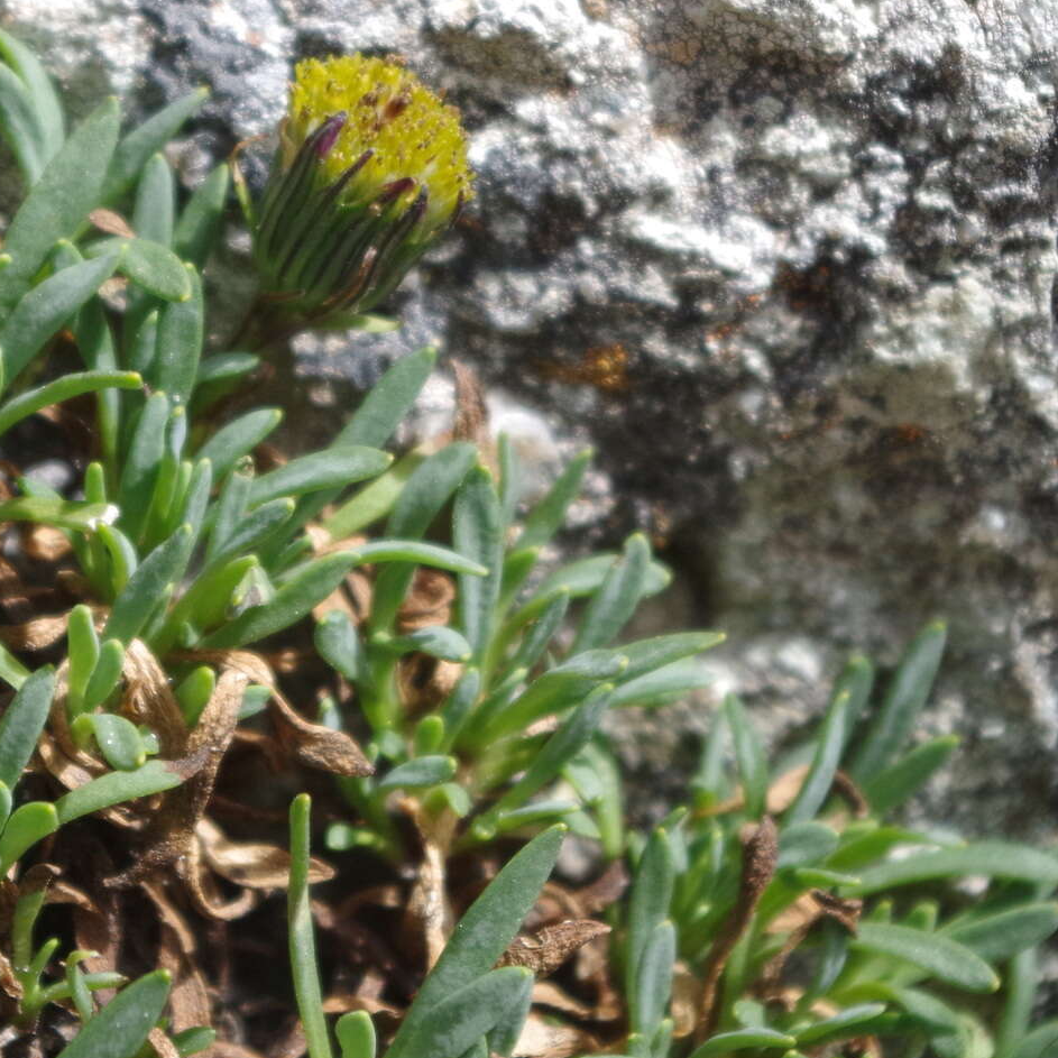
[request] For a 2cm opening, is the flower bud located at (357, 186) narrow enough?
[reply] Yes.
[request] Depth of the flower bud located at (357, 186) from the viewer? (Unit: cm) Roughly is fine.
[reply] 12cm.
